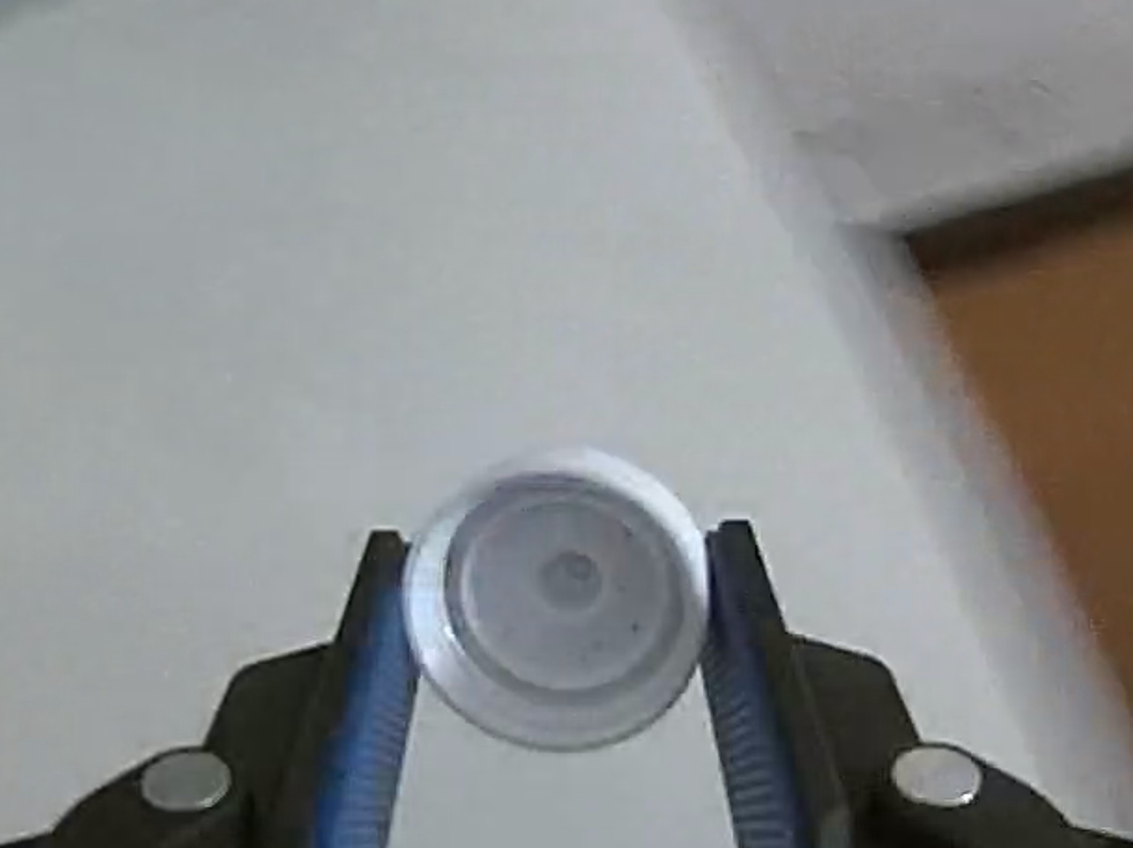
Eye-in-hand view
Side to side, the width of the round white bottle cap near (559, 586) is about 1 inch.
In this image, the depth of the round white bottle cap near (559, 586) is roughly 4 inches.
